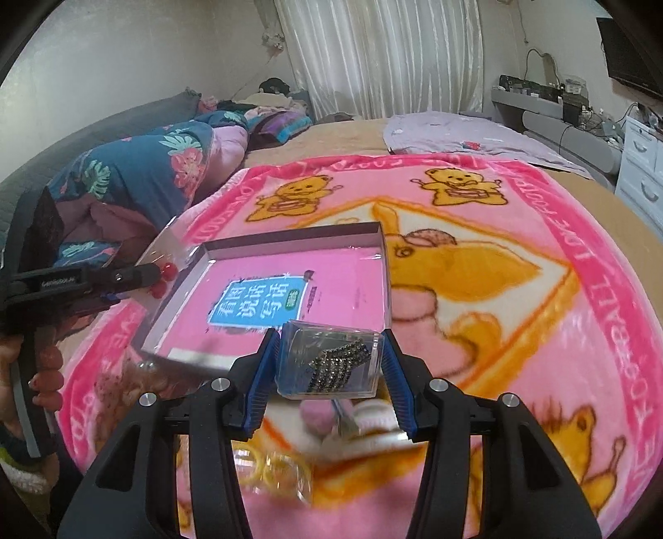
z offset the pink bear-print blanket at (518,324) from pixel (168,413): 6in
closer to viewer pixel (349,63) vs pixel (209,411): Pixel (209,411)
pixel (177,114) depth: 54in
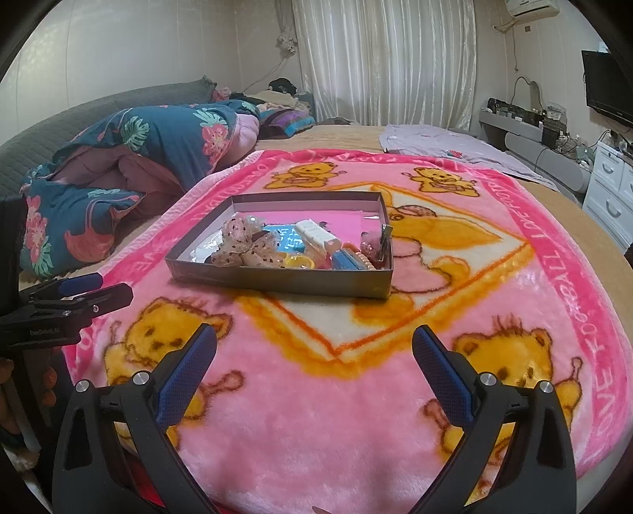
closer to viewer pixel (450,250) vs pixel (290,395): Pixel (290,395)
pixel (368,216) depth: 16in
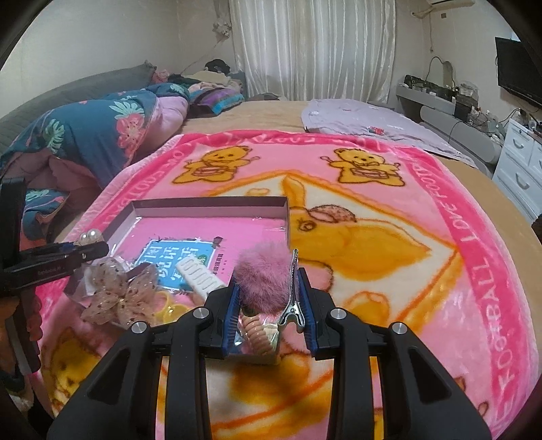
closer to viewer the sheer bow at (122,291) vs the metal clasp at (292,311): The metal clasp
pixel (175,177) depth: 18in
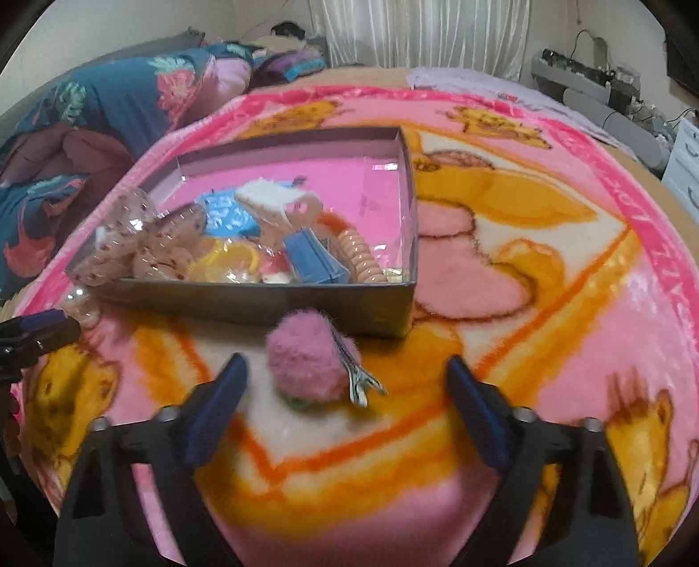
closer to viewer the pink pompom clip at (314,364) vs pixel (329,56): The pink pompom clip at (314,364)
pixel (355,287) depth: 4in
